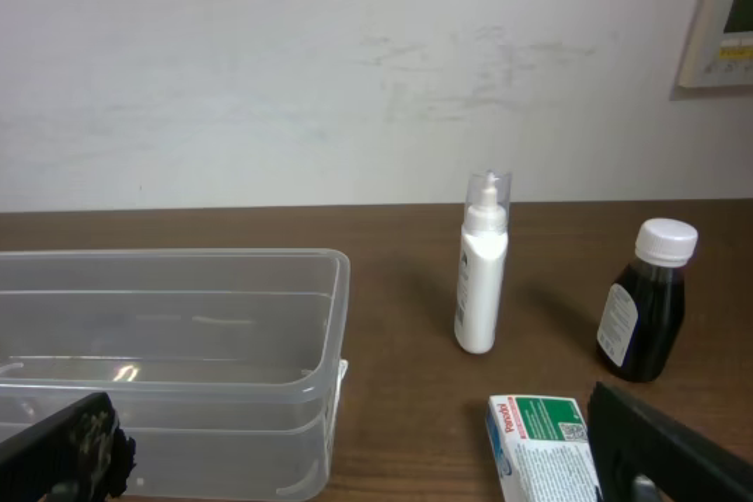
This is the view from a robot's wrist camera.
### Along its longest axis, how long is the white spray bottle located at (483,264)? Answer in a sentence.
Judging from the image, the white spray bottle located at (483,264) is about 13.8 centimetres long.

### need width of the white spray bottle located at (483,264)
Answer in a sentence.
Measured across, the white spray bottle located at (483,264) comes to 2.9 centimetres.

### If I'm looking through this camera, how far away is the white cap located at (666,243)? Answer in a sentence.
The picture puts the white cap located at (666,243) at a depth of 27.5 centimetres.

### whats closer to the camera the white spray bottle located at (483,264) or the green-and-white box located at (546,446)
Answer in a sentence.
The nearer to the camera, of the white spray bottle located at (483,264) and the green-and-white box located at (546,446), is the green-and-white box.

